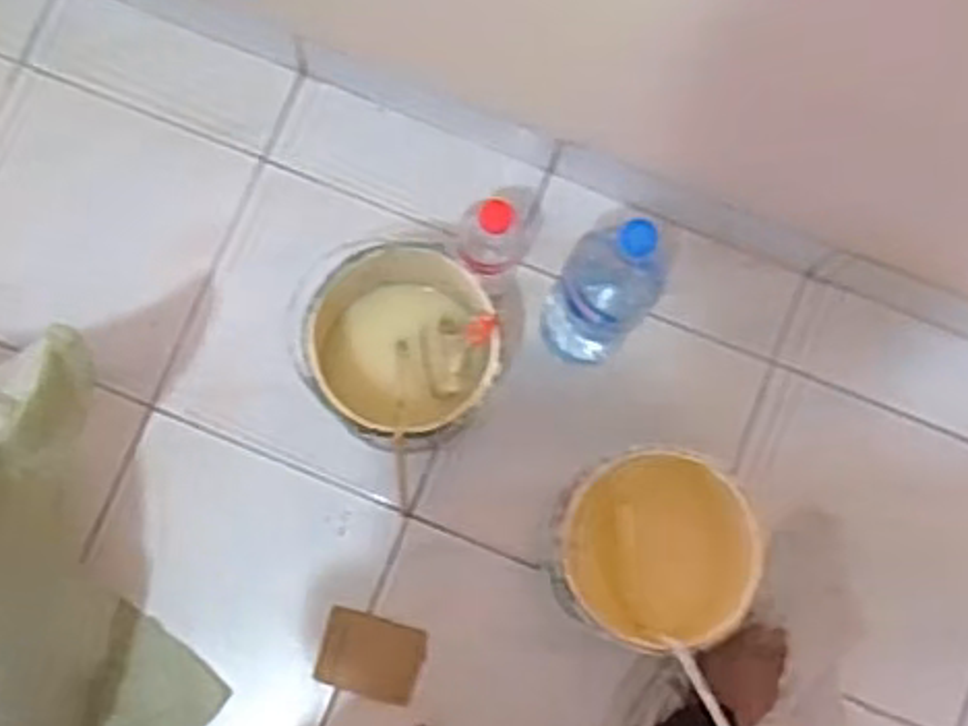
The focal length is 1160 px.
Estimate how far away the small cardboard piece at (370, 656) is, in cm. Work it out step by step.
Endpoints: (320, 640), (420, 672)
Physical span ≈ 11.0 cm
Span in the image = √((420 − 320)² + (672 − 640)²) = 105 px
Depth = focal length × physical span ÷ span in the image = 1160 × 11.0 ÷ 105 = 121.5 cm
